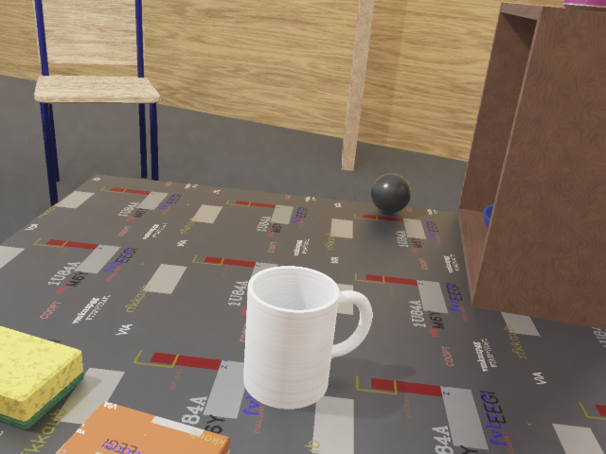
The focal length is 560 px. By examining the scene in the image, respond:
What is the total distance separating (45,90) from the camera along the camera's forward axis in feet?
6.67

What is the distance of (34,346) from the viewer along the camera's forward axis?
1.365ft

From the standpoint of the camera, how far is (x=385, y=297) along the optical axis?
1.903 feet

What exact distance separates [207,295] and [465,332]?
253 mm

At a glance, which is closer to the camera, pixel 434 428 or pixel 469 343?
pixel 434 428

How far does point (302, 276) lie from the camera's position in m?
0.44

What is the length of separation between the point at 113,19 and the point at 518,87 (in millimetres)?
2013

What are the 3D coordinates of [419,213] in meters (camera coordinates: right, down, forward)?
(0.171, -0.020, 0.811)

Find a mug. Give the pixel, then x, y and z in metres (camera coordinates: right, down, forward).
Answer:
[295,337], at (-0.005, 0.078, 0.391)

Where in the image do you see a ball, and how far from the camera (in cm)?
[390, 193], 76.7 cm

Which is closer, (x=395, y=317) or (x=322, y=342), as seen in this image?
(x=322, y=342)

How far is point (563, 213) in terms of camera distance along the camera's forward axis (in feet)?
1.71

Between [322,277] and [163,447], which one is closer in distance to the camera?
[163,447]

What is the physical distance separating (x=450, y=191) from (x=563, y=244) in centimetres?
232.3

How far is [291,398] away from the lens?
41.3cm

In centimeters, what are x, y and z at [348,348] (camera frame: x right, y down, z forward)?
(3.7, 9.9, 45.2)

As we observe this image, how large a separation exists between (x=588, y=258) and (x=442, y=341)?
0.541 feet

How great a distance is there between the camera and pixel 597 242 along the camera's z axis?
0.53 meters

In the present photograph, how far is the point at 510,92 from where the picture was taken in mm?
738
